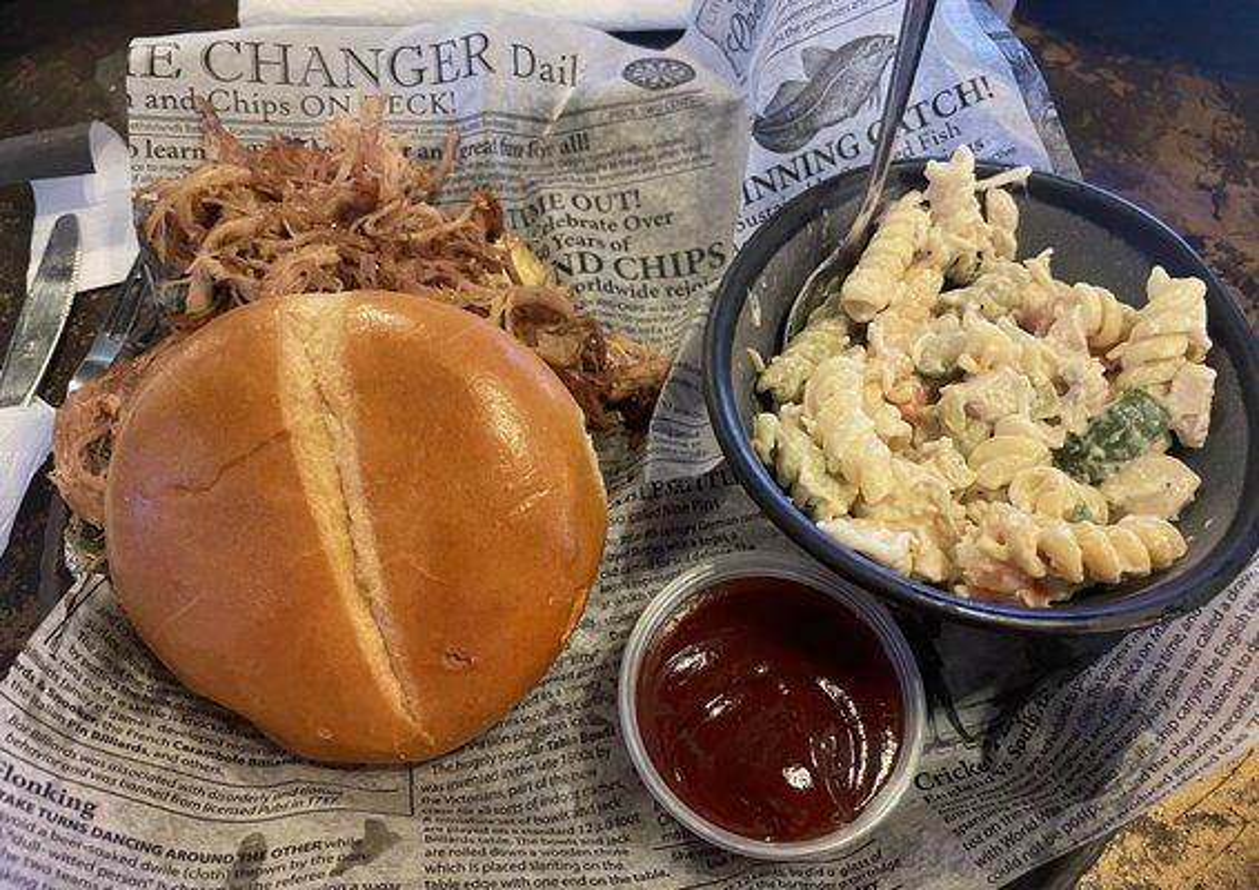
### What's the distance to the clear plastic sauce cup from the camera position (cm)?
42.3

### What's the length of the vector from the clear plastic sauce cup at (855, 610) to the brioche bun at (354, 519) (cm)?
11.9

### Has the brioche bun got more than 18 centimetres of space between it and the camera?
Yep.

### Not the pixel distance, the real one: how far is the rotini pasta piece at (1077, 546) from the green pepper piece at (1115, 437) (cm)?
3.5

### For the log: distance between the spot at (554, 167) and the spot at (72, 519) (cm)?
17.0

